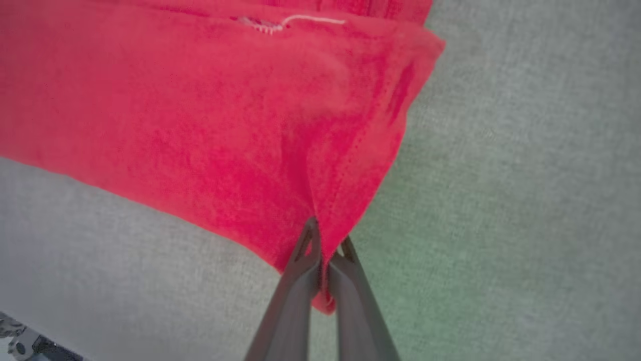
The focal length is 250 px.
Operator: Depth of the point at 341,141 from the viewer? Answer in centimetres. No need to be exact. Just the number.
Robot: 10
Operator: Pick the farther one: the point at 425,46 or the point at 363,310.
Robot: point at 425,46
Operator: Distance between the point at 363,310 and the point at 435,68 please
Answer in centimetres. No need to be exact. Just the number.
Robot: 10
Operator: Looking at this photo, what's the depth of the point at 341,264? Answer in centimetres. No need to be exact. Just the number.
Robot: 8
Operator: The point at 225,286 is how far from the camera? Answer in centimetres. No need to be exact. Just the number.
Robot: 13
